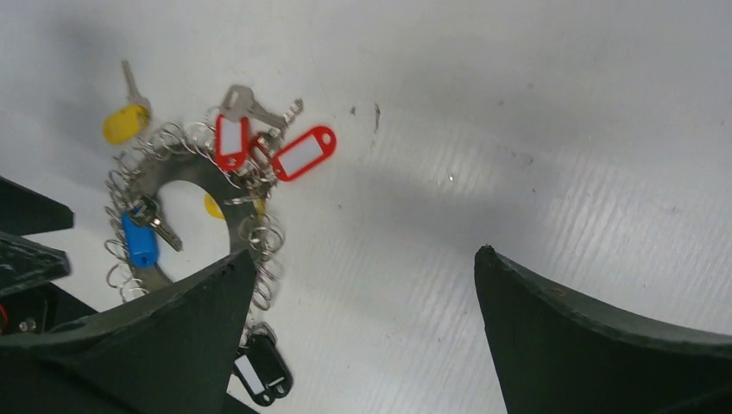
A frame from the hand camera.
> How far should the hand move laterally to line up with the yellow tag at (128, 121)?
It comes to 187 mm left.
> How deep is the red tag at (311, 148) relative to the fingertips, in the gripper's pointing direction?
About 102 mm.
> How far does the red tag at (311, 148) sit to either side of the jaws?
About 34 mm left, I think.
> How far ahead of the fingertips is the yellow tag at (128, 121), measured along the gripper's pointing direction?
Close to 158 mm.
